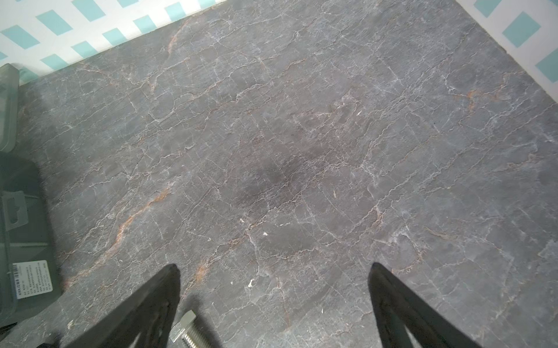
Question: Is the silver screw on the gripper's right or left side?
Answer: Left.

Question: Up or down in my own frame, to aim at the silver screw?
Answer: Down.

Question: How much further along its pointing direction must the tool tip go to reach the level of the silver screw in centimeters?
Answer: ~3.5 cm.

